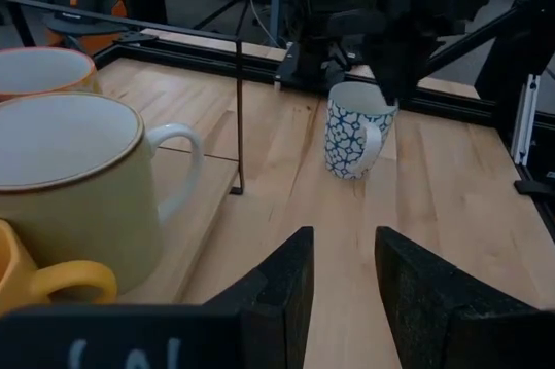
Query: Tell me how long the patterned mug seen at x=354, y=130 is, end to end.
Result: Approx. 12.7 cm.
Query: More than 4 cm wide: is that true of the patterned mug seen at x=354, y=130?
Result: Yes.
